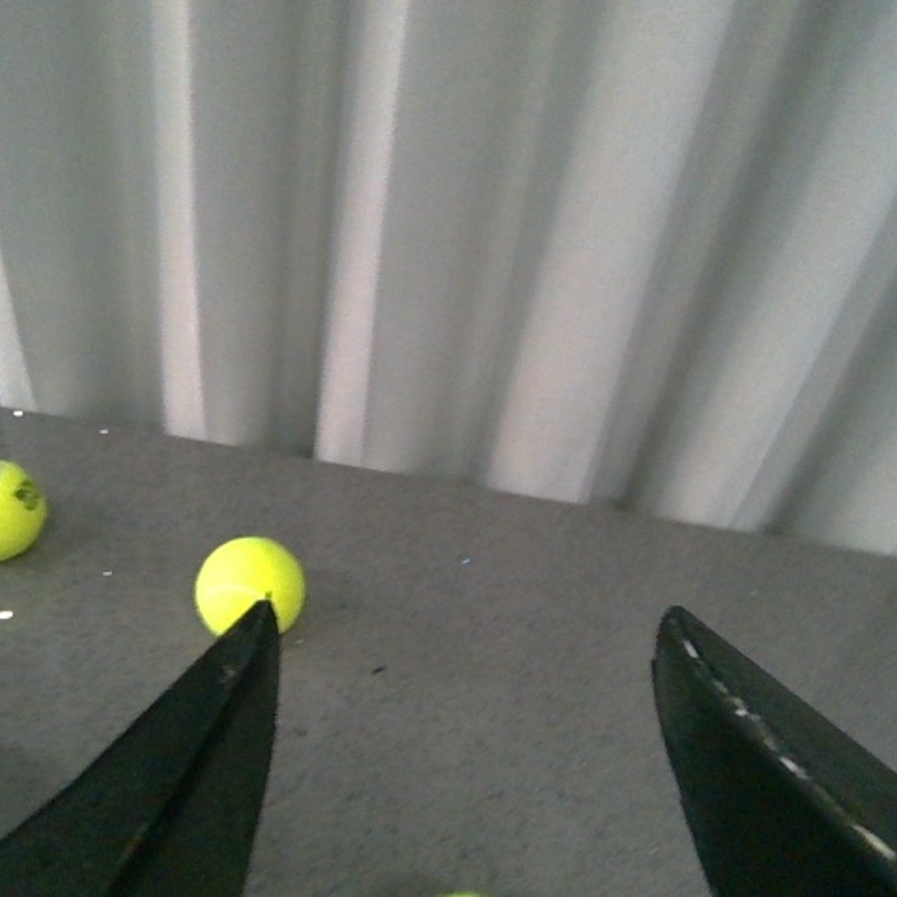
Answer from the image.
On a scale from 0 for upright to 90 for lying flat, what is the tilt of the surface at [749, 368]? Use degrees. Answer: 3
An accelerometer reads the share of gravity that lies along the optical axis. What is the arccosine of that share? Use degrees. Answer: 59
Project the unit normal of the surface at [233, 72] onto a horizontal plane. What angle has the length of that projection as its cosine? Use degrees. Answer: 4
